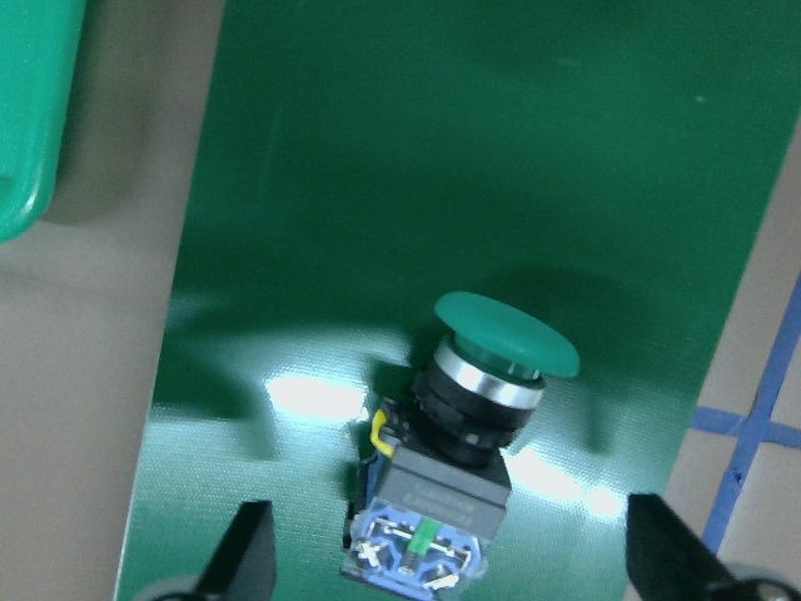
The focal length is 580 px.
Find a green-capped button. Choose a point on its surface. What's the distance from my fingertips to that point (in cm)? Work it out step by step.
Where the fingertips would meet: pixel (445, 510), depth ≈ 16.0 cm
Green-capped button: pixel (498, 337), depth ≈ 13.4 cm
Forward = object depth − fingertip depth = 13.4 − 16.0 = -2.6 cm
Right of the fingertips ≈ 1.0 cm
Down from the fingertips ≈ -4.9 cm
Distance = √(forward² + right² + down²) = √((-2.6)² + 1.0² + (-4.9)²) = 5.6 cm
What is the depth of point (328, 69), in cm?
14.7
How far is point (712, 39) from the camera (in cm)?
15.0
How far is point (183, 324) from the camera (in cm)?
15.7
